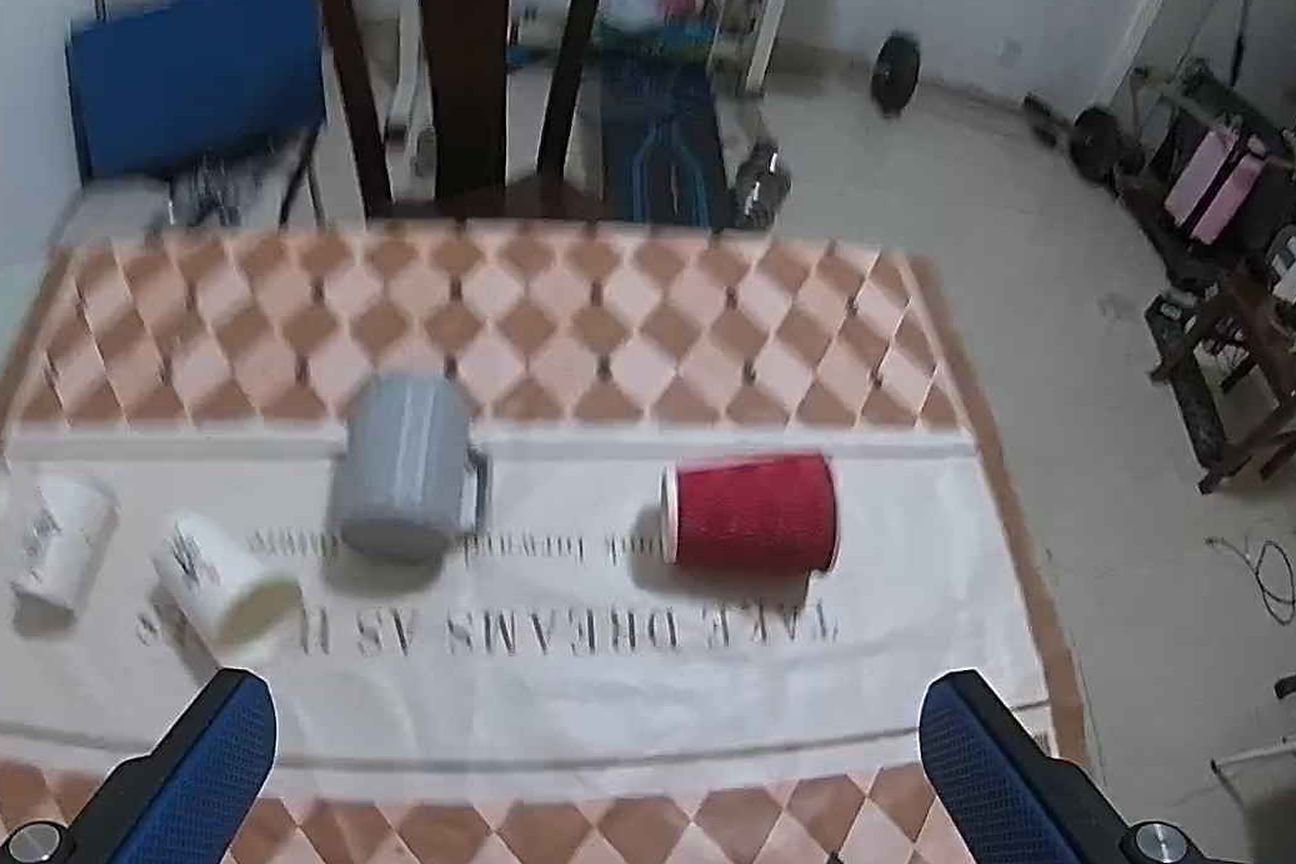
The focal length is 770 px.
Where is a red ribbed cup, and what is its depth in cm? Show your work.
Pixel: (751, 510)
Edges: (661, 518), (839, 518)
Apparent size = 839 - 661 = 178 px
Real size ≈ 11.4 cm
Depth = focal length * real size / apparent size = 770 * 11.4 / 178 = 49.3 cm
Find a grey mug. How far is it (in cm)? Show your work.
Pixel: (405, 467)
Edges: (397, 565), (427, 371)
Apparent size = sqrt((427 - 397)^2 + (565 - 371)^2) = 196 px
Real size ≈ 12.8 cm
Depth = focal length * real size / apparent size = 770 * 12.8 / 196 = 50.3 cm
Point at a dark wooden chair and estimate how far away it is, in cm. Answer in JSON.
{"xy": [468, 33], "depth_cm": 99.1}
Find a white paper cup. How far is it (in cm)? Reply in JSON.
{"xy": [226, 583], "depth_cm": 41.5}
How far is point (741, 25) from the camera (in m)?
2.011
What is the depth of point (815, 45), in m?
2.247
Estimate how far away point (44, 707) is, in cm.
41.0
